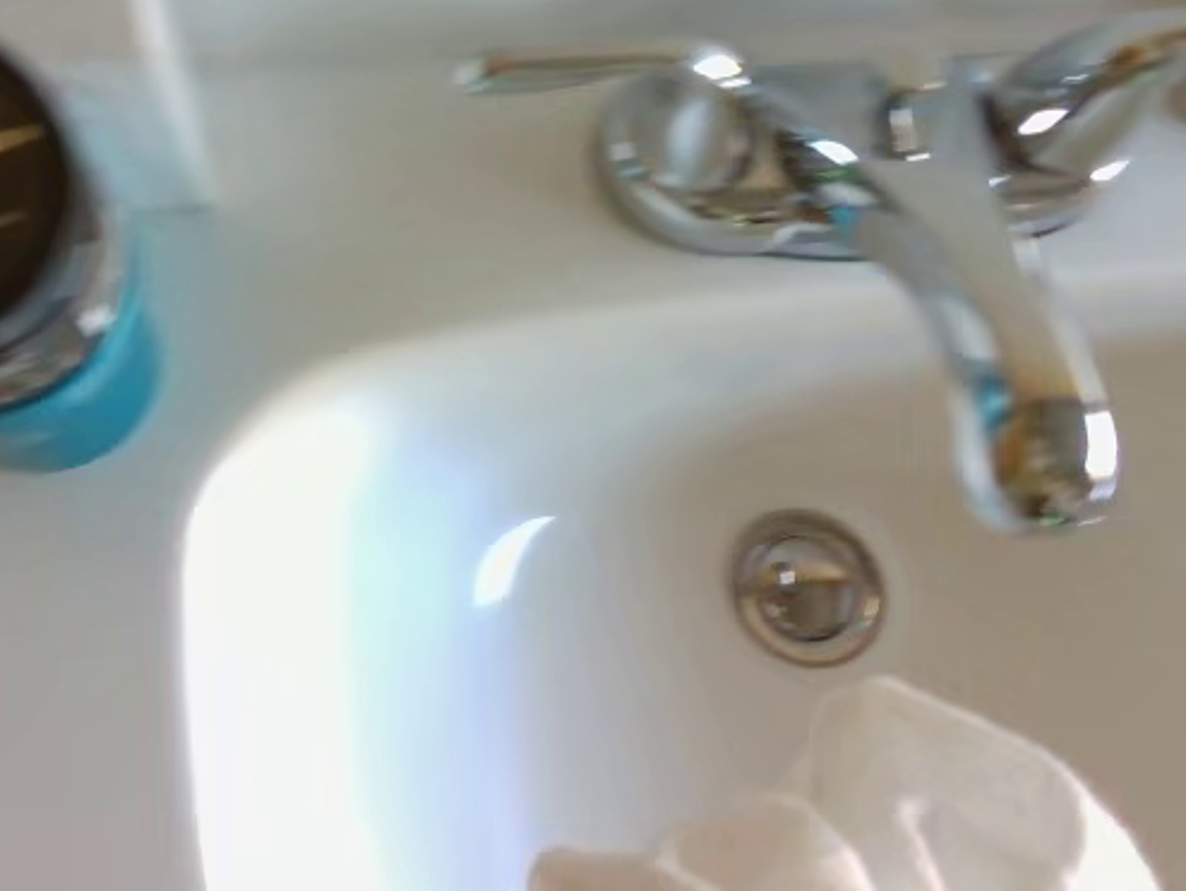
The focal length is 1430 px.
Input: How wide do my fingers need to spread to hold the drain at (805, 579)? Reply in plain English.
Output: About 5.1 centimeters.
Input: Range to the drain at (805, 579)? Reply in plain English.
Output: 47.7 centimeters, roughly.
